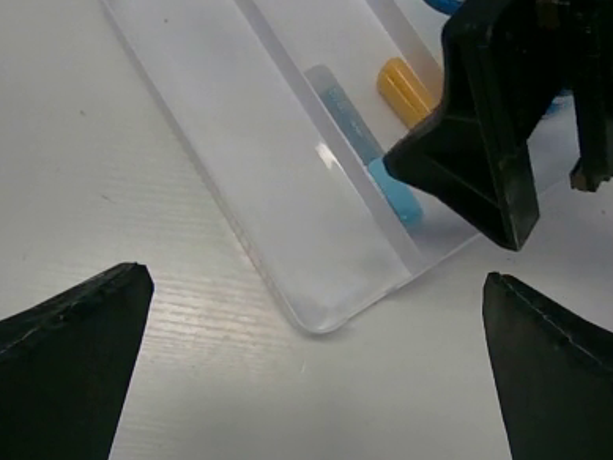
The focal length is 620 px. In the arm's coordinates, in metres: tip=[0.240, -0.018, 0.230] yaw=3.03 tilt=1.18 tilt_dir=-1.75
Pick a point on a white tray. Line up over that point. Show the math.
White tray: pixel (189, 35)
Where the gripper would land: (261, 349)
Error right in the image ≈ -0.055 m
Error up in the image ≈ 0.197 m
Image right, in the arm's axes = (cos(yaw), sin(yaw)) = (cos(3.03), sin(3.03)) = (-0.994, 0.111)
Image up, in the arm's axes = (-sin(yaw), cos(yaw)) = (-0.111, -0.994)
Move = error right * image right + error up * image up = -0.055 * (-0.994, 0.111) + 0.197 * (-0.111, -0.994) = (0.033, -0.202) m
New position = tip + move = (0.240, -0.018) + (0.033, -0.202) = (0.273, -0.220) m
Length of the move = sqrt(0.033^2 + (-0.202)^2) = 0.205 m
Lined up already (within 0.02 m)? 0.205 >= 0.02, so no
